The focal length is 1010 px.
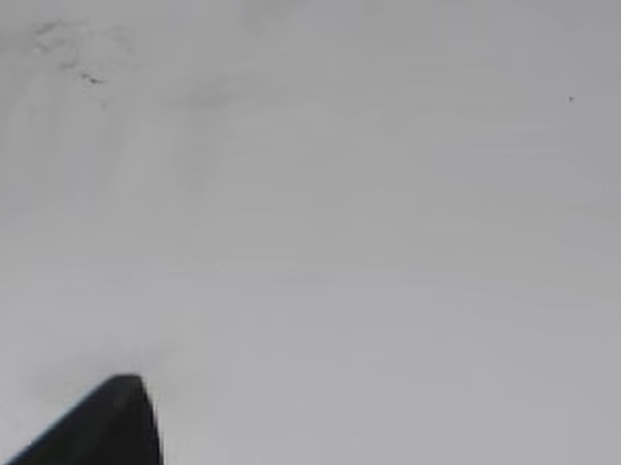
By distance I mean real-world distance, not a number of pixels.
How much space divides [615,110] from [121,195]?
21.8 cm

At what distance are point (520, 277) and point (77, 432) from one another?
0.309 m

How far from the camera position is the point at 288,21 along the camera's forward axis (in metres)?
0.485

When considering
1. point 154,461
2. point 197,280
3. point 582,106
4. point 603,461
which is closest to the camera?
point 154,461

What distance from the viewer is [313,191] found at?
424 millimetres

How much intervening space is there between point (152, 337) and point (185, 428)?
0.040 metres

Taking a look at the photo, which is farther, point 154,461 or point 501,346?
point 501,346

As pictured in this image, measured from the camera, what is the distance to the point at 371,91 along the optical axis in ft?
1.497

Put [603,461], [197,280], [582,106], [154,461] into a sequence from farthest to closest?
[582,106], [197,280], [603,461], [154,461]

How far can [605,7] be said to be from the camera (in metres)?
0.487

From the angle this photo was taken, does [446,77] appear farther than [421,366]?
Yes

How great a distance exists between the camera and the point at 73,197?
42.5cm

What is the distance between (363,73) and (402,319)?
0.132 m

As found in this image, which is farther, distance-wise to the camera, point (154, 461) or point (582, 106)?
point (582, 106)

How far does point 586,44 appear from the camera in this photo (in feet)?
1.547

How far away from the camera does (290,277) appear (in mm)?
398

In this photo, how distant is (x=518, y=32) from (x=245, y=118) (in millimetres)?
138

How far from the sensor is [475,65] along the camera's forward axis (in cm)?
46.4

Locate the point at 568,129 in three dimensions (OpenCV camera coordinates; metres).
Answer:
(0.114, -0.046, 0.440)

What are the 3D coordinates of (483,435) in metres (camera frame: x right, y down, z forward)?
(0.061, 0.072, 0.355)

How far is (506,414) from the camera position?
1.180 feet

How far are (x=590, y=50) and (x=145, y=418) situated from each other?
40.0 centimetres

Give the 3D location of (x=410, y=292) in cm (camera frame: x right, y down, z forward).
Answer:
(3.9, 2.3, 39.2)
